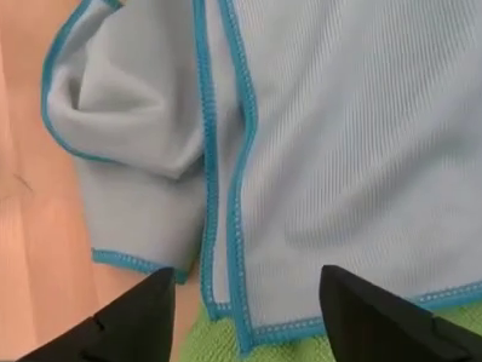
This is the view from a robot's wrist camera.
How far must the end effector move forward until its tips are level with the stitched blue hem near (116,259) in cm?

6.4

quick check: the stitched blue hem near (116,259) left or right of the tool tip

left

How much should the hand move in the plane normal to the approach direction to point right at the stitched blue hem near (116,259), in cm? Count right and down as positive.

(-5.3, 2.6)

